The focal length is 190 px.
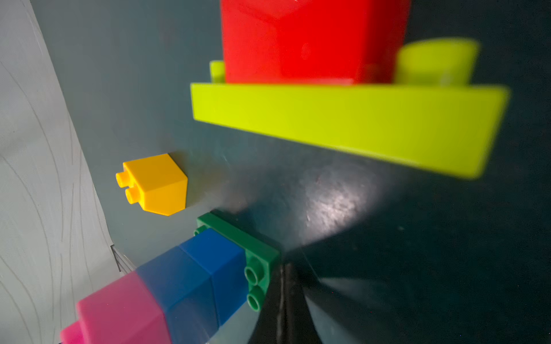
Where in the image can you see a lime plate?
(342, 125)

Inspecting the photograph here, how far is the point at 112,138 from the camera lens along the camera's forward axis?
0.796ft

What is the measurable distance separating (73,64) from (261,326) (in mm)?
419

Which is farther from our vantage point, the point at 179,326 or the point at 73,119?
the point at 73,119

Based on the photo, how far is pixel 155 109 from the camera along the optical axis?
0.146 m

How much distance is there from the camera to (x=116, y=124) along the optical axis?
21.9cm

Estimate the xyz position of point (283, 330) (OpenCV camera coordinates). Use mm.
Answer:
(2, 52, 66)

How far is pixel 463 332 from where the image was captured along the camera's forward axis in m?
0.057

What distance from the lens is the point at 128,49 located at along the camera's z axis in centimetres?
15.2

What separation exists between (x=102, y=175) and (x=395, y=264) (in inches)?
17.64

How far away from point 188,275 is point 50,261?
0.626 metres

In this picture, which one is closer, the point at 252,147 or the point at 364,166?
the point at 364,166

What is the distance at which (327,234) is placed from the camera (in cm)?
7.9

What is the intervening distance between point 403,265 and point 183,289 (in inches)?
3.23

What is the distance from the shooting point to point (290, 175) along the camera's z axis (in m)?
0.084

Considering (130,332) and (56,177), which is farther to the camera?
(56,177)

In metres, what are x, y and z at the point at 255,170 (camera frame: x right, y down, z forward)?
(-0.011, 0.000, 0.096)

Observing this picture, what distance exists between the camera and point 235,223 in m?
0.116
